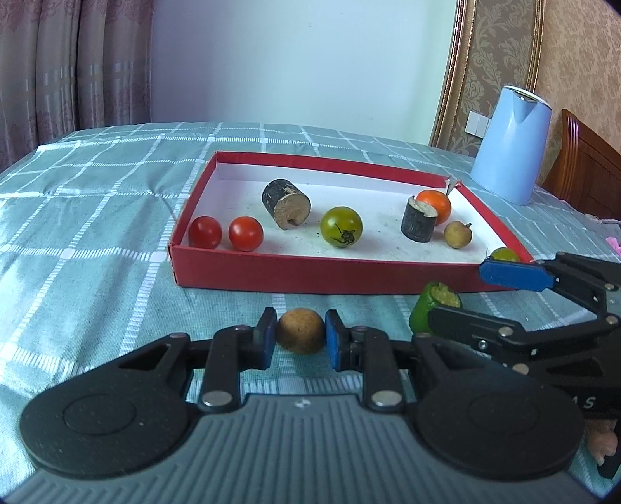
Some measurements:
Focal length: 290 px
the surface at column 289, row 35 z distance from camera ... 35.2 in
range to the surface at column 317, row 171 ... 13.1 in
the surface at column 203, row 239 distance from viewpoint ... 7.9 in
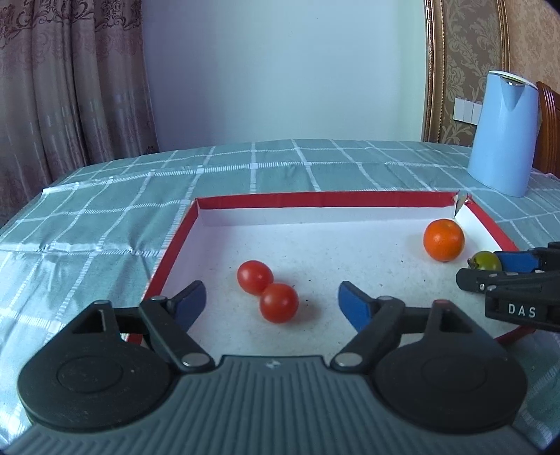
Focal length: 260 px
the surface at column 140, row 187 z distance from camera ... 15.1 in
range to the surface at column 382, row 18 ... 28.1 in
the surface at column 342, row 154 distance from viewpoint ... 19.0 in
